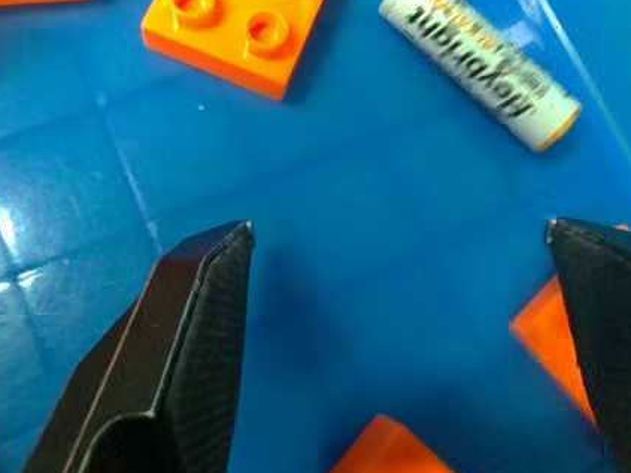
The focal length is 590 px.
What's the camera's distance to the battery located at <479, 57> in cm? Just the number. 11.9
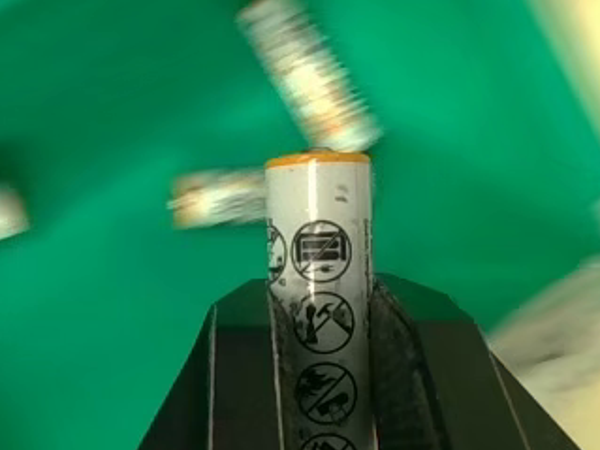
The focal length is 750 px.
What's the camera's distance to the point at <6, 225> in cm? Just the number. 17.2
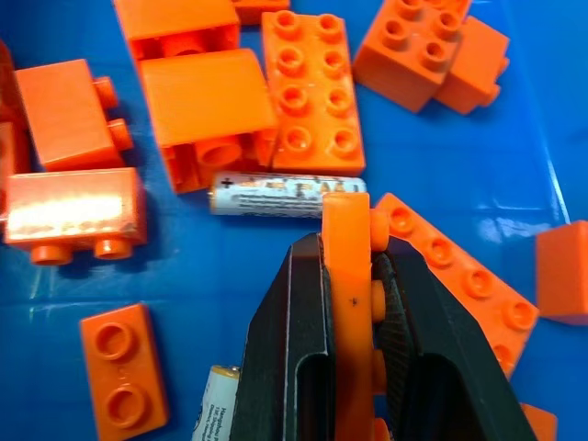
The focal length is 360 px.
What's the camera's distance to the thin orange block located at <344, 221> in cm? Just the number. 8.0
